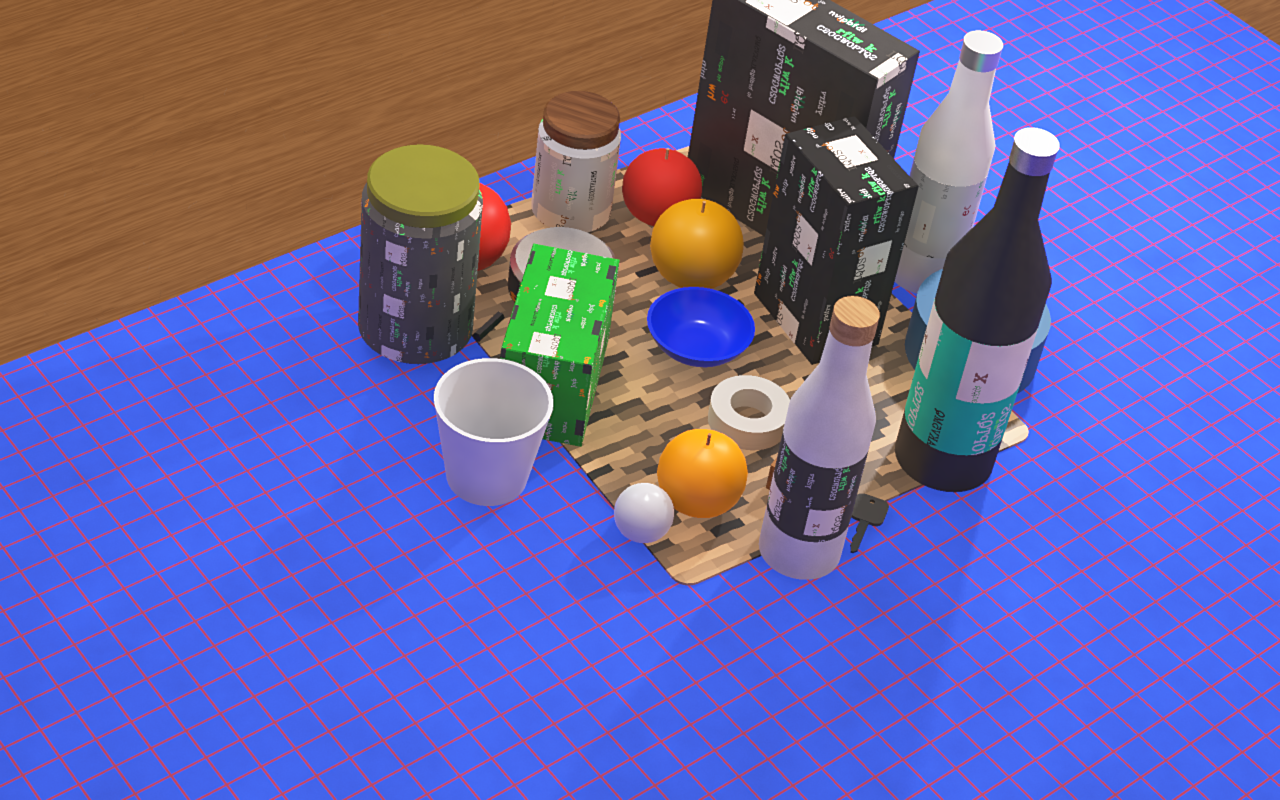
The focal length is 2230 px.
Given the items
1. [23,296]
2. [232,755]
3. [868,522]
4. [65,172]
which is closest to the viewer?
[232,755]

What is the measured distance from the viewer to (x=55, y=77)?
130.28 inches

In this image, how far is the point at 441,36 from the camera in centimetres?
349.0

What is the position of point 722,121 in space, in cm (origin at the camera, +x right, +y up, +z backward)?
(6.7, 22.7, -181.7)

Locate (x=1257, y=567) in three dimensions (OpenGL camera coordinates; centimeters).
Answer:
(45.7, -12.4, -164.7)

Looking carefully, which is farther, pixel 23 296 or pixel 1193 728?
pixel 23 296

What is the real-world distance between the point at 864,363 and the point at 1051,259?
0.468 metres

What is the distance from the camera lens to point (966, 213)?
69.72 inches

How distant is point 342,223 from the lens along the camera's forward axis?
123.82 inches

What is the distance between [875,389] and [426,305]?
357 millimetres

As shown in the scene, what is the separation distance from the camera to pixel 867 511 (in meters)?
1.636

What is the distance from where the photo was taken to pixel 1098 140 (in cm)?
200.6

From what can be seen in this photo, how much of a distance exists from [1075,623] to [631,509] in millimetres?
328

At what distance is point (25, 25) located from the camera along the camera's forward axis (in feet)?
11.127

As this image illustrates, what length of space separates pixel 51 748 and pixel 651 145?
0.778 m

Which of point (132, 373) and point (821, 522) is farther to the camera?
point (132, 373)

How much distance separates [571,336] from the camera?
5.299 ft
